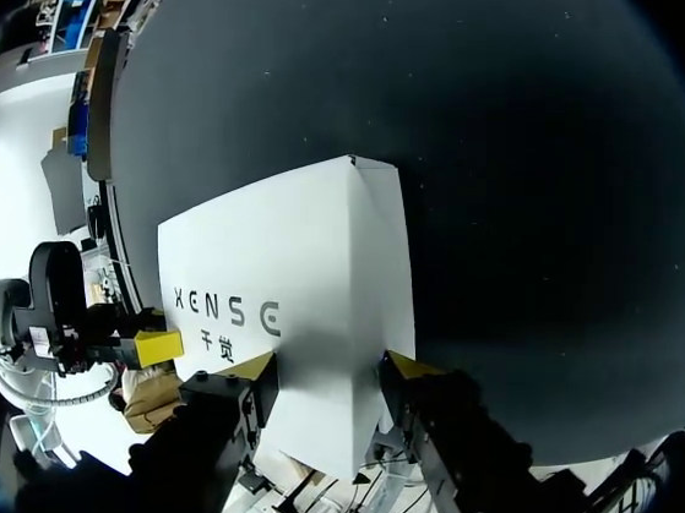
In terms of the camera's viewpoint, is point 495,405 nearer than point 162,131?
Yes

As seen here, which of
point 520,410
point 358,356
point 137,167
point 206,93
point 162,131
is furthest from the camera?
point 137,167

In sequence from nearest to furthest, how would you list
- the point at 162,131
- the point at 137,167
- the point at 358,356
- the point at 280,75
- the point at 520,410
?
1. the point at 358,356
2. the point at 520,410
3. the point at 280,75
4. the point at 162,131
5. the point at 137,167

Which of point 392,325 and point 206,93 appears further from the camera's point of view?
point 206,93

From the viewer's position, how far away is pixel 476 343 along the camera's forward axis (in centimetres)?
12.3

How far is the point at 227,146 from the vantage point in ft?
0.608

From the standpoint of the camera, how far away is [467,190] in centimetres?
10.8

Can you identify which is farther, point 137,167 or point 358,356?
point 137,167

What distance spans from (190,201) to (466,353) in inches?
11.04

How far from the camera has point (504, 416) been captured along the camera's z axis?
0.390 feet

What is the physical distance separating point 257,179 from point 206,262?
7.2 cm

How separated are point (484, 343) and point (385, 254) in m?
0.078

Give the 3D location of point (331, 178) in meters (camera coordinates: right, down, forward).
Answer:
(-0.004, -0.029, 0.093)

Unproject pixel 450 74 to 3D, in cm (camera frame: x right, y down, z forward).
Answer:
(5.3, -8.9, 9.4)

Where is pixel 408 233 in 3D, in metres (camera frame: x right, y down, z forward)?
(0.034, -0.012, 0.130)

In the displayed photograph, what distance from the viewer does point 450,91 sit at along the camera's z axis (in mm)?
97

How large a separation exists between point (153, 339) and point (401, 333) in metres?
0.171

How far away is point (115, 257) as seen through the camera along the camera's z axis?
2.892 ft

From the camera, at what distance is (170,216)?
275 mm

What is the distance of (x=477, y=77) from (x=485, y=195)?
5.9 cm

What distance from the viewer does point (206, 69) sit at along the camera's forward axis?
0.179 meters

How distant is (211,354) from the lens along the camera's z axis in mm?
148

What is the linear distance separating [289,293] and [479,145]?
0.355 feet
